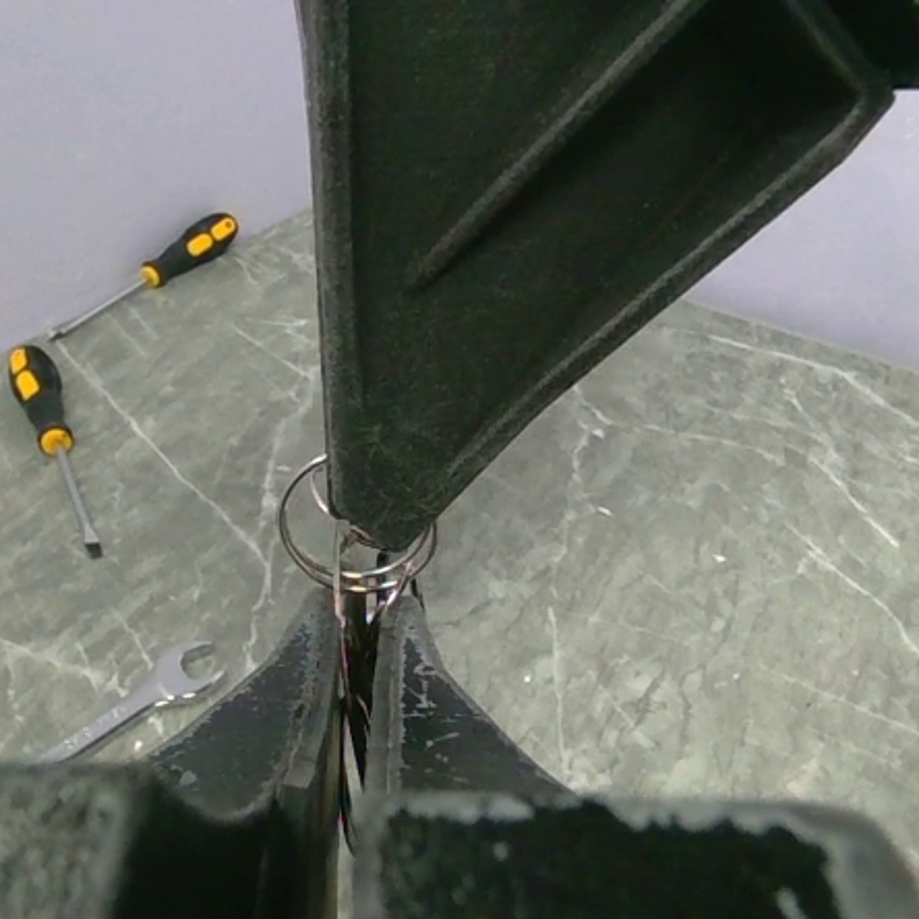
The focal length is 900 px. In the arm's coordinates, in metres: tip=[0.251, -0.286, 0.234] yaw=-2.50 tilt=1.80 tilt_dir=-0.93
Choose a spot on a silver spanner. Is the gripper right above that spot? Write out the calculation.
Silver spanner: pixel (170, 684)
Where the gripper would land: (373, 607)
Gap right in the picture ≈ -0.107 m
Gap up in the picture ≈ 0.162 m, ignoring height (the point only appears below the landing spot because of the viewpoint)
Picture right, in the arm's axes = (cos(yaw), sin(yaw)) = (cos(-2.50), sin(-2.50)) = (-0.801, -0.598)
Picture up, in the arm's axes = (-sin(yaw), cos(yaw)) = (0.598, -0.801)
Move = gap right × picture right + gap up × picture up = -0.107 × (-0.801, -0.598) + 0.162 × (0.598, -0.801) = (0.183, -0.066) m
Goal = tip + move = (0.251, -0.286) + (0.183, -0.066) = (0.434, -0.352) m
Length of the move = √(0.183² + (-0.066)²) = 0.195 m
Lined up (within 0.02 m)? 0.195 ≥ 0.02, so no
